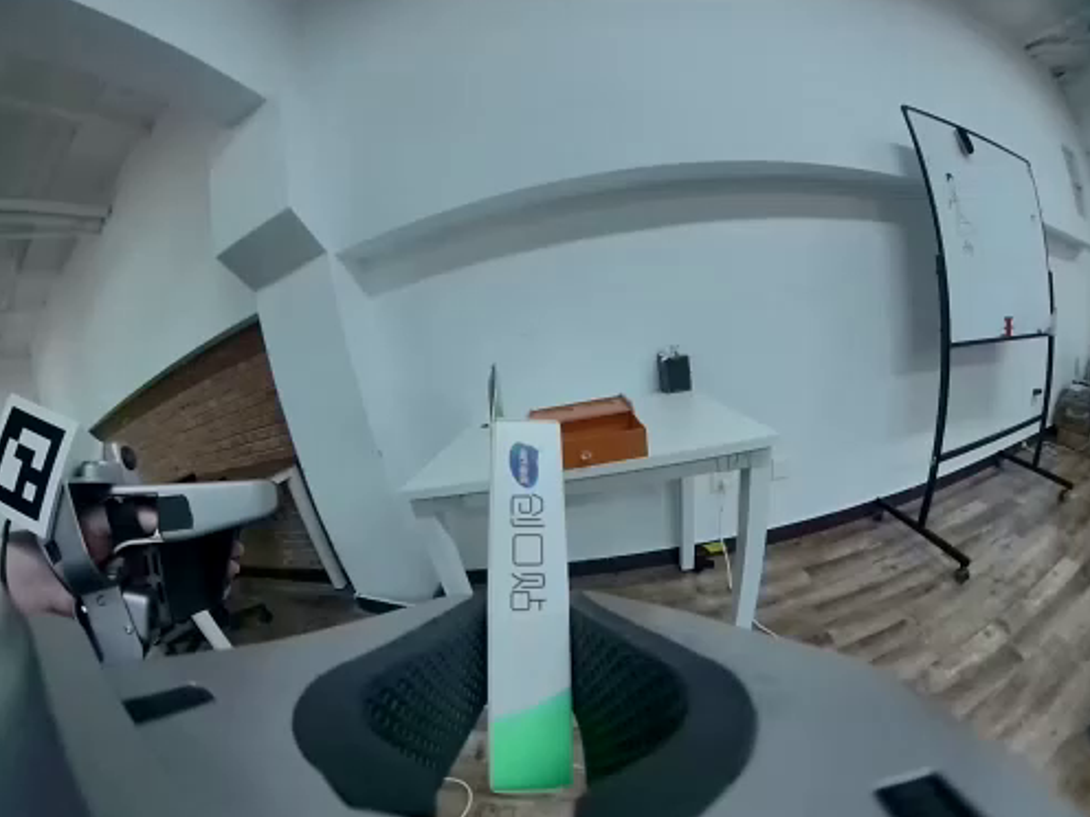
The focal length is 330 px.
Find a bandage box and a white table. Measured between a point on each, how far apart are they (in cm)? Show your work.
Bandage box: pixel (526, 598), depth: about 9.3 cm
White table: pixel (697, 453), depth: about 65.7 cm
Gap in the image plane: about 36.7 cm
Depth gap = 65.7 - 9.3 = 56.4 cm
Distance = sqrt(gap in the image plane^2 + depth gap^2) = sqrt(36.7^2 + 56.4^2) = 67.3 cm
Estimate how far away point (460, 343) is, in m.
1.320
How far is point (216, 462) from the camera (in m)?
1.709
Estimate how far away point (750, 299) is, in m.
1.136
